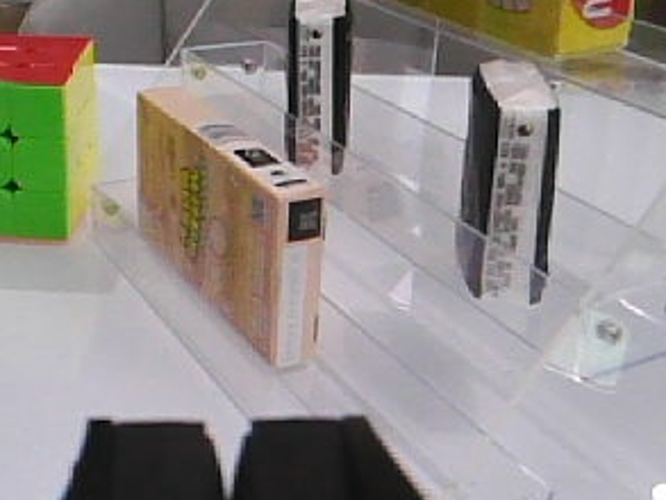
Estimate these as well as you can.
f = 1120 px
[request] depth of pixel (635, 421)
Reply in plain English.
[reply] Pixel (635, 421) is at a depth of 487 mm.
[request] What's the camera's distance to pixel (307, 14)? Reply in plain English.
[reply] The camera's distance to pixel (307, 14) comes out to 484 mm.
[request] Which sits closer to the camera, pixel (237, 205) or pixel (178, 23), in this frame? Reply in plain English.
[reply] Pixel (237, 205) and pixel (178, 23) differ in depth, and the closer of them is pixel (237, 205).
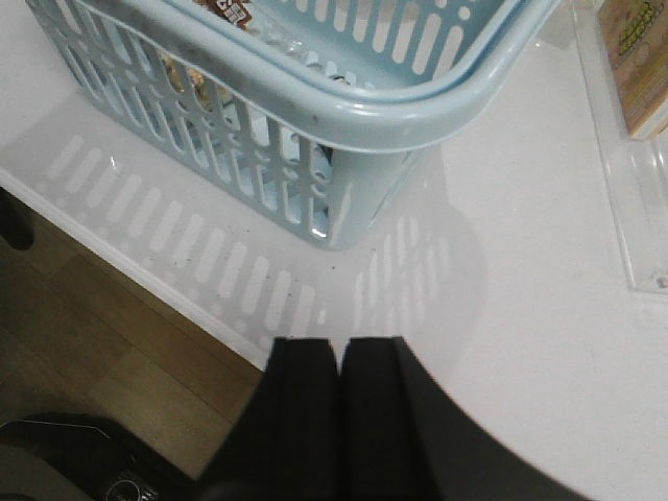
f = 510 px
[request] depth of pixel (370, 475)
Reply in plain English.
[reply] Pixel (370, 475) is at a depth of 74 mm.
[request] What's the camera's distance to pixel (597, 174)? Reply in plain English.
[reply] The camera's distance to pixel (597, 174) comes out to 422 mm.
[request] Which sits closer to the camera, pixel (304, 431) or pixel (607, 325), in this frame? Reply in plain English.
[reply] Pixel (304, 431) and pixel (607, 325) differ in depth, and the closer of them is pixel (304, 431).
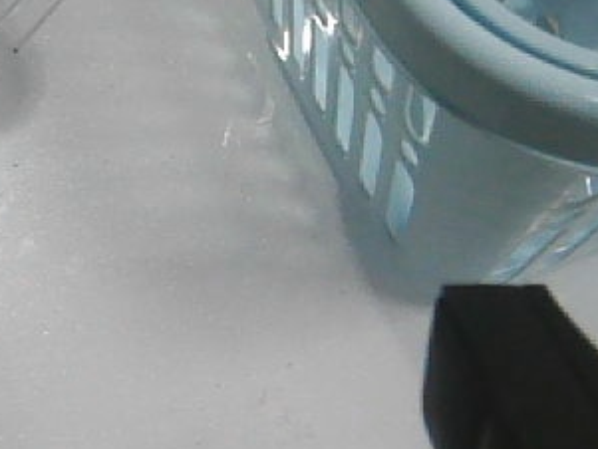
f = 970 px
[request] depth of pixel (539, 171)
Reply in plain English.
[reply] Pixel (539, 171) is at a depth of 250 mm.
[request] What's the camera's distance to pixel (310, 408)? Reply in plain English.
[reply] The camera's distance to pixel (310, 408) comes out to 348 mm.
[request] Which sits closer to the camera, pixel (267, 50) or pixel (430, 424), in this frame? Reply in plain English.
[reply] Pixel (267, 50) and pixel (430, 424) differ in depth, and the closer of them is pixel (430, 424).
